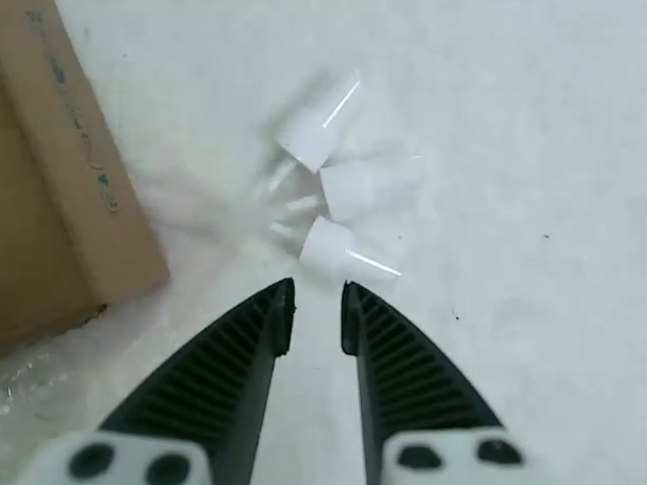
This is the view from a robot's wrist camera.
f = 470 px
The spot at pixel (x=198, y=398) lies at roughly 4 in from the camera.
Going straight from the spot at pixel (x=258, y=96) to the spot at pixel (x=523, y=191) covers 5 in.
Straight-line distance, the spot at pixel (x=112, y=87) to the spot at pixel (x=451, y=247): 7 in.
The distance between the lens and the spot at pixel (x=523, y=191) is 8 in.
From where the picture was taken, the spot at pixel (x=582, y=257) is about 8 in away.
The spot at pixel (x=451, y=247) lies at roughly 9 in from the camera.
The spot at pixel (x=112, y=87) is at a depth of 9 in.
